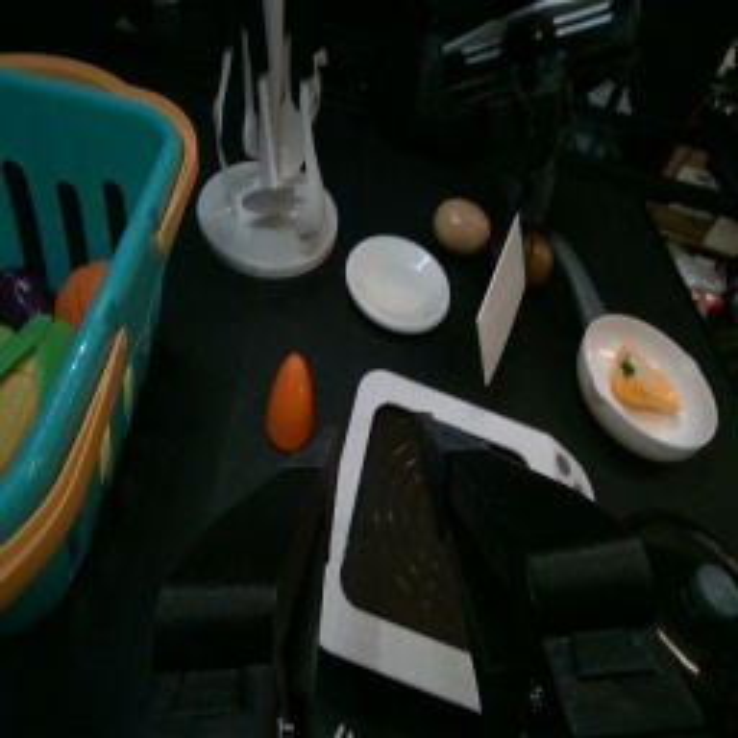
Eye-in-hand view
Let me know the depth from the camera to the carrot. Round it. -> The estimated depth of the carrot from the camera is 0.29 m.
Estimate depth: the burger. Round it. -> I don't see the burger anywhere in the frame.
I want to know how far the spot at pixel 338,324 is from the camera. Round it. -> The range from the camera to the spot at pixel 338,324 is 0.38 m.
